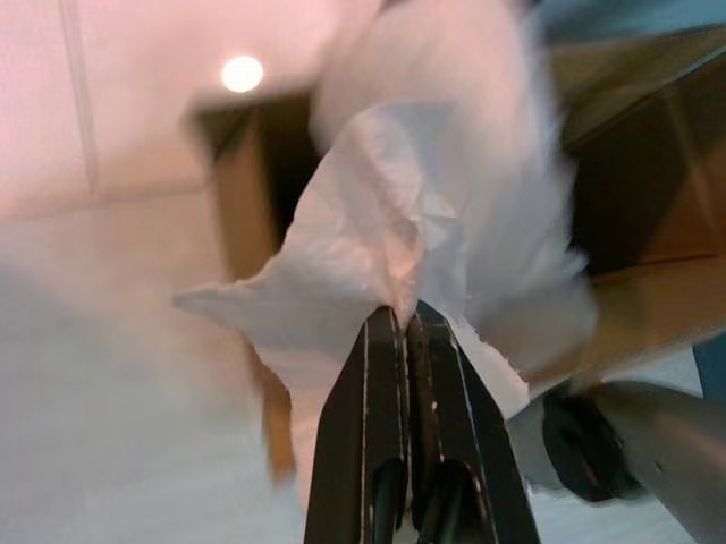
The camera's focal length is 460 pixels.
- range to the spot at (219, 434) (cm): 58.6
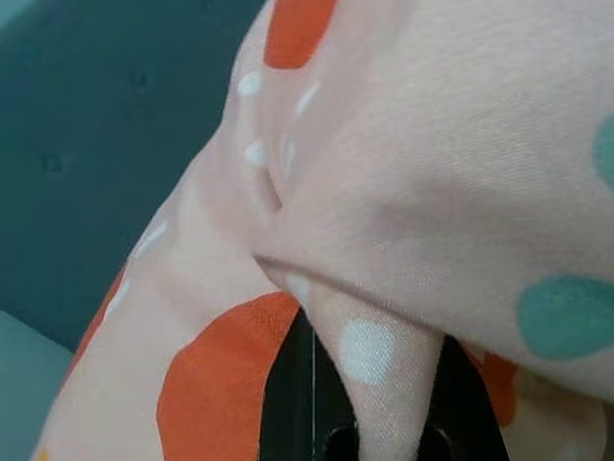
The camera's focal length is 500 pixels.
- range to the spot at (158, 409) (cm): 12.5
